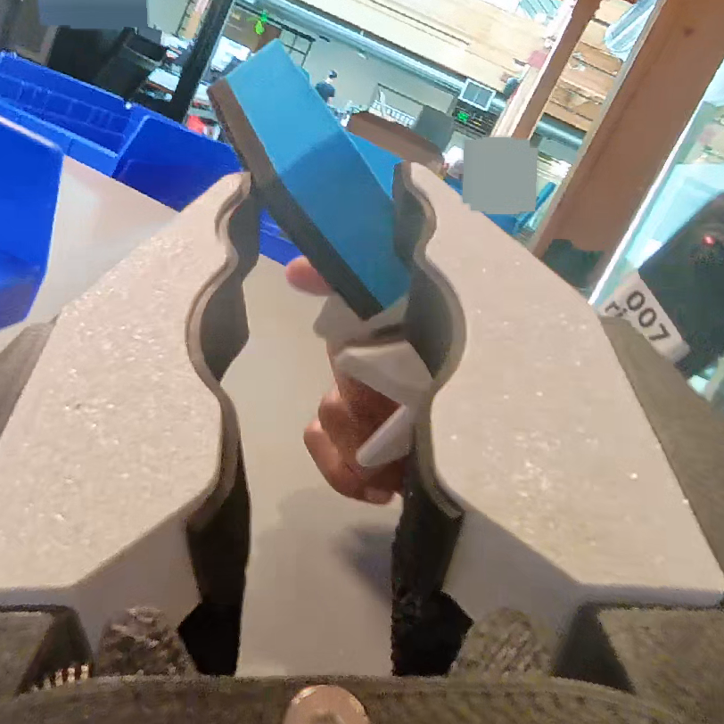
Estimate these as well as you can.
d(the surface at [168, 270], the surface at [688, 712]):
8 cm
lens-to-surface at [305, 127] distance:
13 cm
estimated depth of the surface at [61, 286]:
43 cm
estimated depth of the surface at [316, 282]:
25 cm
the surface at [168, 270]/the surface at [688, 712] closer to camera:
the surface at [688, 712]
